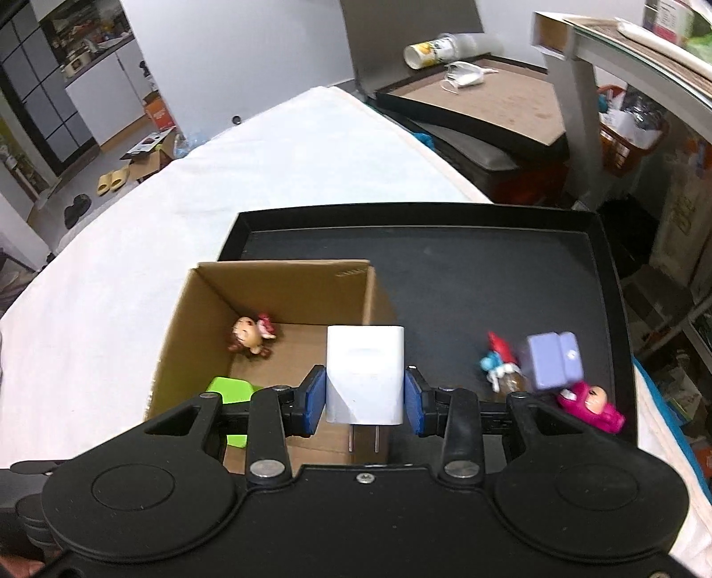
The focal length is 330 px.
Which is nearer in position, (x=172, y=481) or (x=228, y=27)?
(x=172, y=481)

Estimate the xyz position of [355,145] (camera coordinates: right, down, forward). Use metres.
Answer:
(-0.018, -0.230, 0.481)

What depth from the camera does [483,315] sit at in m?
0.303

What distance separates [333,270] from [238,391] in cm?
12.1

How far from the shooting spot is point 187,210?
47.6 cm

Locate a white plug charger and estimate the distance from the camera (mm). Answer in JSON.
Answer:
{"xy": [366, 374], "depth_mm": 131}

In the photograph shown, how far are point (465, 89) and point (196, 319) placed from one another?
2.242 feet

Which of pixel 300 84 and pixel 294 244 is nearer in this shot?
pixel 294 244

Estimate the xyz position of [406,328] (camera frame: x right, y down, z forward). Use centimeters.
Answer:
(3.8, 3.3, 31.0)

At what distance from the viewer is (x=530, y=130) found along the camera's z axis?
18.76 inches

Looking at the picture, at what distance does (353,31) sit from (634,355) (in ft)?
3.451

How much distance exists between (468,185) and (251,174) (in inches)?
13.14

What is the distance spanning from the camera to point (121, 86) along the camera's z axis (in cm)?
165.3

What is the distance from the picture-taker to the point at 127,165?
1.617m

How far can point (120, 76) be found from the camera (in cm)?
159.2

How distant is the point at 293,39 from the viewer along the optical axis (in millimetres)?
1217

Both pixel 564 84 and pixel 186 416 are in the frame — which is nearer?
pixel 186 416

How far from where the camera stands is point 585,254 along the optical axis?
0.311 meters
